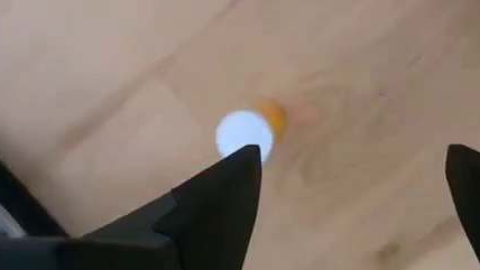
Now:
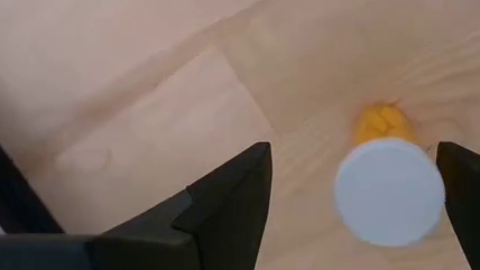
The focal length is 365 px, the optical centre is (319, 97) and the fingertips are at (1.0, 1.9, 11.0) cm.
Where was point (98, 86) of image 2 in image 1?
[77, 116]
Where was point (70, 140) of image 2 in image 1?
[59, 157]
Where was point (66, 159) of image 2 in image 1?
[58, 171]
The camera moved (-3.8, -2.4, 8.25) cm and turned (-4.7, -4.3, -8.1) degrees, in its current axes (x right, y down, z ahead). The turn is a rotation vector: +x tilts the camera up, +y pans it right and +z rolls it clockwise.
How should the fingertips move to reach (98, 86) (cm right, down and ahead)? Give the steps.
In image 1: (77, 116)
Lens distortion: small
Corrected for the turn = (77, 116) rotated by (4.7, 4.3, 8.1) degrees = (116, 55)
Parallax in y = 55 - 86 = -31 px
Pixels from centre = 55 - 97 = -42 px
Depth = (focal length · move down - pixels from centre · move ahead) / parallax = (365 · (-2.4) - (-42) · 8.25) / (-31) = (-876 - (-346.5)) / (-31) = -529.5 / (-31) = 17.1 cm
Right of the camera = (x - centre x) · depth / focal length = (98 - 319) · 17.1 / 365 = -10.4 cm
Down from the camera = (y - centre y) · depth / focal length = (86 - 97) · 17.1 / 365 = -0.5 cm
From the fingertips = (right, down, depth) - fingertips = (-10.4, -0.5, 17.1) - (1.0, 1.9, 11.0) = (-11.4, -2.4, 6.1) cm
Is that point where the fingertips would close? no
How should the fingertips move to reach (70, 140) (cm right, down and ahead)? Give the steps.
In image 1: (59, 157)
Lens distortion: small
Corrected for the turn = (59, 157) rotated by (4.7, 4.3, 8.1) degrees = (96, 91)
Parallax in y = 91 - 140 = -49 px
Pixels from centre = 91 - 97 = -6 px
Depth = (focal length · move down - pixels from centre · move ahead) / parallax = (365 · (-2.4) - (-6) · 8.25) / (-49) = (-876 - (-49.5)) / (-49) = -826.5 / (-49) = 16.9 cm
Right of the camera ≈ -11.7 cm
Down from the camera ≈ 2.0 cm
From the fingertips = (right, down, depth) - fingertips = (-11.7, 2.0, 16.9) - (1.0, 1.9, 11.0) = (-12.7, 0.1, 5.9) cm
Is that point where the fingertips would close? no
